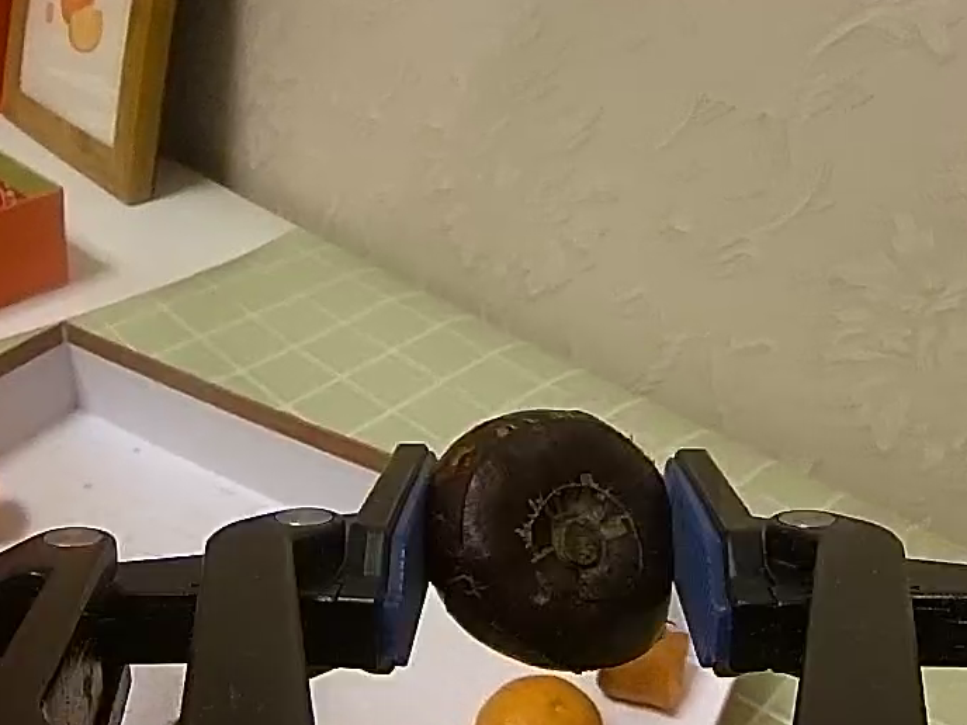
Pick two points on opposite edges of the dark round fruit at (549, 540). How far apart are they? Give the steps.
Actual size ≈ 3.3 cm
Edge pixels: (549, 412), (549, 668)
Size in pixels = 668 − 412 = 256 px
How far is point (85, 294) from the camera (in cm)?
57.7
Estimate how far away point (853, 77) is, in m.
0.456
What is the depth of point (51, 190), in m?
0.558
